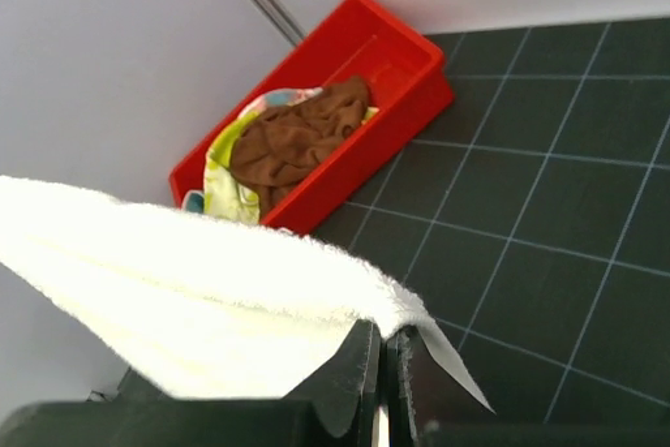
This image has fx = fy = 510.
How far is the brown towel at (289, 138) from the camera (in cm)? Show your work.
Physical size ≈ 24.4 cm
Opposite edges: (241, 184), (356, 76)
Apparent size = √((356 − 241)² + (184 − 76)²) = 158 px
Depth = focal length × physical size ÷ apparent size = 510 × 24.4 ÷ 158 = 78.8 cm
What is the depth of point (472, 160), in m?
0.619
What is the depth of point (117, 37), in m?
0.749
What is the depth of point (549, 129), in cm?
57.9
